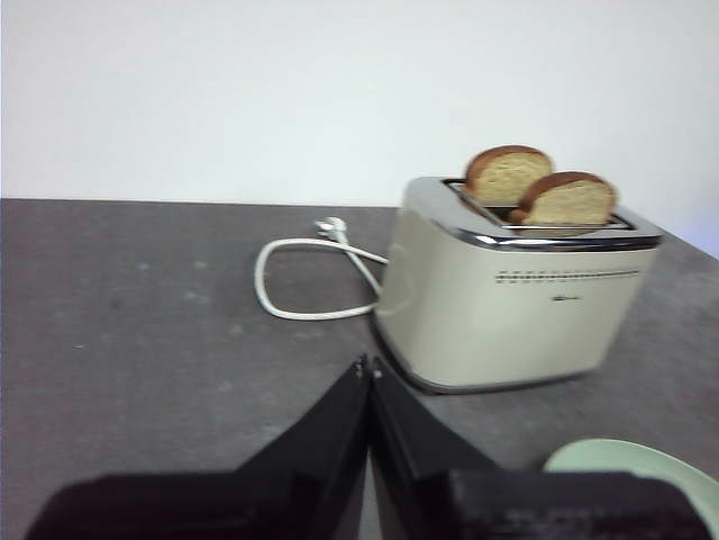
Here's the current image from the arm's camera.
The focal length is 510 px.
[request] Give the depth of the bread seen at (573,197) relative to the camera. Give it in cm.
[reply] 45.3 centimeters
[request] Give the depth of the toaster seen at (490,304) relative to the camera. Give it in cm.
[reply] 44.5 centimeters
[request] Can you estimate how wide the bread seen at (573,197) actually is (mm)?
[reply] 46 millimeters
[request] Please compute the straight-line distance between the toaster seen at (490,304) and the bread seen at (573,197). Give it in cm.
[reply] 12.1 centimeters
